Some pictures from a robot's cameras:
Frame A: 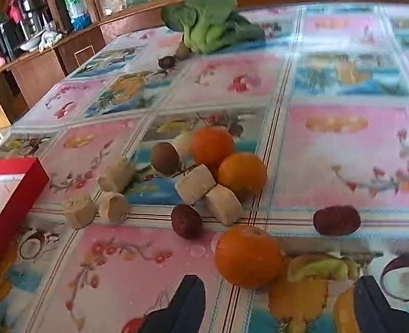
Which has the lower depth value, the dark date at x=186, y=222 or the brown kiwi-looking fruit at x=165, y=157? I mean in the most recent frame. the dark date
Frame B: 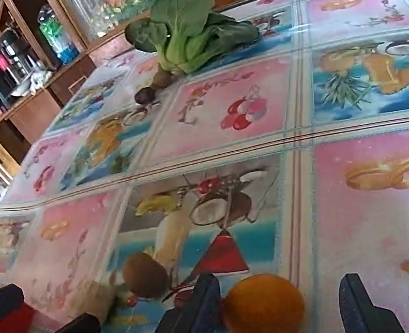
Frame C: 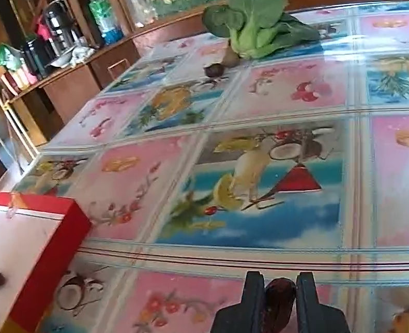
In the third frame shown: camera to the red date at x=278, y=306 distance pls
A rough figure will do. ~114 mm
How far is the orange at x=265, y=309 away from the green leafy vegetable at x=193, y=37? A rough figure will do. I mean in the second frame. ~310 mm
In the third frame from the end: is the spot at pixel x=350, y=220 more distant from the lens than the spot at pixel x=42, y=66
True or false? false
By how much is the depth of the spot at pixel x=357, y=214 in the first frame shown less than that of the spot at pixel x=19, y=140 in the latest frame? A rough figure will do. 1811 mm
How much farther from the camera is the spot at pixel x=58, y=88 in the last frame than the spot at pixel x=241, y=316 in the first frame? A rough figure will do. 1368 mm
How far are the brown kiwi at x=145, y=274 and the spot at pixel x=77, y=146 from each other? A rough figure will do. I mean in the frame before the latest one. ~277 mm
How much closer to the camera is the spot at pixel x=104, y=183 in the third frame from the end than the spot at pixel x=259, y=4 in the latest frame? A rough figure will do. 124 mm
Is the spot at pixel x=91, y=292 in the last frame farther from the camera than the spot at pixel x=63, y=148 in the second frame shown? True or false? false
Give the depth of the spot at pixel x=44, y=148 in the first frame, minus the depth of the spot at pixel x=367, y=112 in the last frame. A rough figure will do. 150 mm
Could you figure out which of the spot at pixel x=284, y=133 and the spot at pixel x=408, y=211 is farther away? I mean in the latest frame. the spot at pixel x=284, y=133
